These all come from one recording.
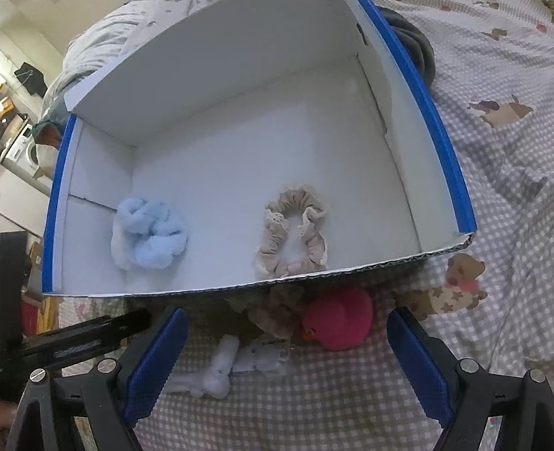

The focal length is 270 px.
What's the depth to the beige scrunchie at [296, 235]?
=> Somewhere near 8.8 in.
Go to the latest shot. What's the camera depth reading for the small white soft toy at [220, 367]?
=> 7.0 in or so.
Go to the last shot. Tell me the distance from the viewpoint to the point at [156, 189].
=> The depth is 12.3 in.
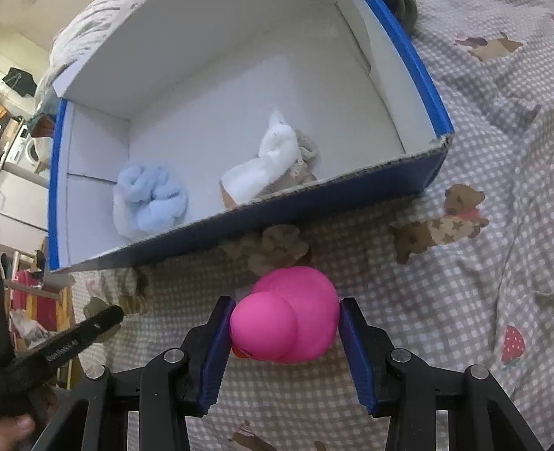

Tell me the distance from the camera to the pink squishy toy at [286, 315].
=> Maybe 3.7 in.
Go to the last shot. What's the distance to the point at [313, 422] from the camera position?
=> 5.3 in from the camera.
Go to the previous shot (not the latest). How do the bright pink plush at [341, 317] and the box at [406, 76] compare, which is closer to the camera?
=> Looks like the box.
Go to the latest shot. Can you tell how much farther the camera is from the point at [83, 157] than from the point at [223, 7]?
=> The point at [83, 157] sits 2.6 in further back.
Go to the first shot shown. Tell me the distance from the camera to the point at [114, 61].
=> That's 12.9 in.
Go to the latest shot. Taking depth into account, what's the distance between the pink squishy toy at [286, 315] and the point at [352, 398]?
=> I get 3.4 in.
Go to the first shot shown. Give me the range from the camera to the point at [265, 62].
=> Roughly 9.8 in from the viewpoint.
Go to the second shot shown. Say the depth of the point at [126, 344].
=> Depth: 10.1 in.
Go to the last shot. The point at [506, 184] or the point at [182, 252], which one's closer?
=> The point at [506, 184] is closest.
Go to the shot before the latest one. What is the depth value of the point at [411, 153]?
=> 5.7 in, roughly.
